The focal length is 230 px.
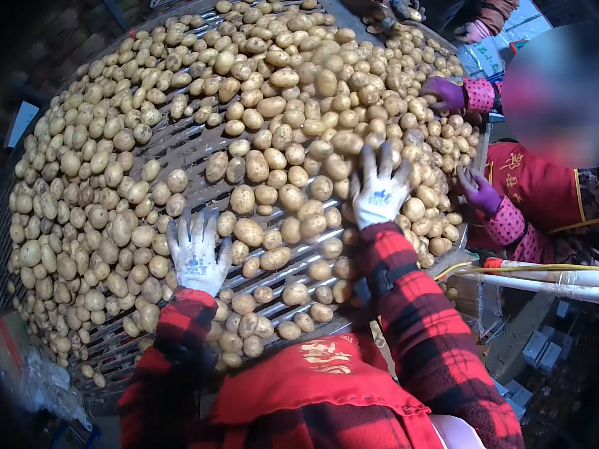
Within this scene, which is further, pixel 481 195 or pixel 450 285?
pixel 450 285

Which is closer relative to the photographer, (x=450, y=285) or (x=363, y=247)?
(x=363, y=247)

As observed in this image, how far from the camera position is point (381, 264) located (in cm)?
36.3

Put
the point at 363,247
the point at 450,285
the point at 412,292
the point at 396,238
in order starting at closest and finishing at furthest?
the point at 412,292, the point at 396,238, the point at 363,247, the point at 450,285

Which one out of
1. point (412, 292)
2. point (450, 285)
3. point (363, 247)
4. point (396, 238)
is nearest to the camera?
point (412, 292)

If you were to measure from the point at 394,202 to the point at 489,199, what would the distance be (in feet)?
0.86

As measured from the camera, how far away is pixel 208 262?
384 millimetres

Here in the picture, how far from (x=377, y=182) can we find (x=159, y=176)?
0.46 meters

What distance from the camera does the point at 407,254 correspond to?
35.6 centimetres

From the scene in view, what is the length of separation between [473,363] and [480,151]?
666 millimetres

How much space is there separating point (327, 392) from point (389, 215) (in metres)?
0.33

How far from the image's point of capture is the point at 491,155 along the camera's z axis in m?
0.52

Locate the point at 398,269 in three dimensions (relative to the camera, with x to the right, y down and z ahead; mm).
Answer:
(163, 73, 350)

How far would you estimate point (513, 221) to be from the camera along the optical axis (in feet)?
1.17

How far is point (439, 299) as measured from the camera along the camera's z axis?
282 mm

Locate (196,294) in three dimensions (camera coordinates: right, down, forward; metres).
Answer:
(-0.177, 0.116, 0.352)

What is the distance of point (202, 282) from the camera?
0.37 metres

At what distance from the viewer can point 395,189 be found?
1.335ft

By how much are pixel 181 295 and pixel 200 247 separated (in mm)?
94

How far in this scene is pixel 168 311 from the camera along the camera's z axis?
1.081 feet

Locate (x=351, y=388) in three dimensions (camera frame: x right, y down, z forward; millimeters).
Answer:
(46, 157, 176)

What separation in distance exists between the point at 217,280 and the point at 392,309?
30.4 cm
